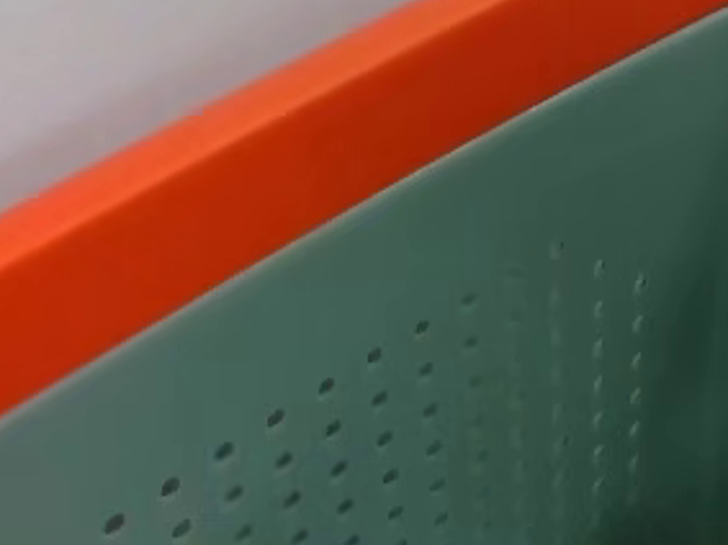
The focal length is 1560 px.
So how far away from us is point (682, 453) in this picture? Answer: 0.335 m
Do you think point (464, 222) or point (716, 201) is closer to the camera? Answer: point (464, 222)
Tell me how far into the scene point (171, 474) sits, measured from the camera. Answer: 0.237 m
